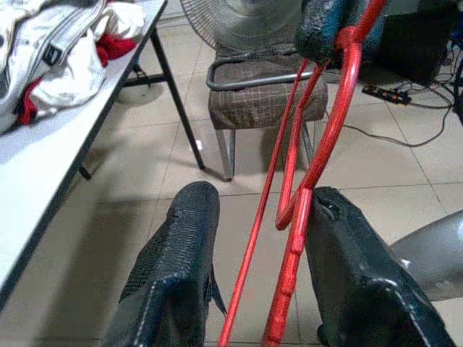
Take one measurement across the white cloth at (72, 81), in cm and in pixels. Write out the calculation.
Real size ≈ 8.3 cm
Opposite edges: (57, 66), (89, 98)
Apparent size = sqrt((89 - 57)^2 + (98 - 66)^2) = 45 px
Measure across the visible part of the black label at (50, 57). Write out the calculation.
Real size ≈ 3.4 cm
Opposite edges: (47, 64), (55, 47)
Apparent size = sqrt((55 - 47)^2 + (64 - 47)^2) = 19 px
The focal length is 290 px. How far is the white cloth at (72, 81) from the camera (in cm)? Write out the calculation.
Depth = focal length * real size / apparent size = 290 * 8.3 / 45 = 53.5 cm
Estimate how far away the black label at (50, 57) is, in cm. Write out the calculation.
Depth = focal length * real size / apparent size = 290 * 3.4 / 19 = 51.9 cm
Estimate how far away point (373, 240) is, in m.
0.07
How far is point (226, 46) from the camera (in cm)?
99.1
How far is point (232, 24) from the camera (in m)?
0.94
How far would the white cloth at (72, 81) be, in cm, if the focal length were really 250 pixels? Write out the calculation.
Depth = focal length * real size / apparent size = 250 * 8.3 / 45 = 46.1 cm
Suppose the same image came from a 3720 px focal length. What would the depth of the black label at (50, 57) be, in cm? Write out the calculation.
Depth = focal length * real size / apparent size = 3720 * 3.4 / 19 = 665.7 cm
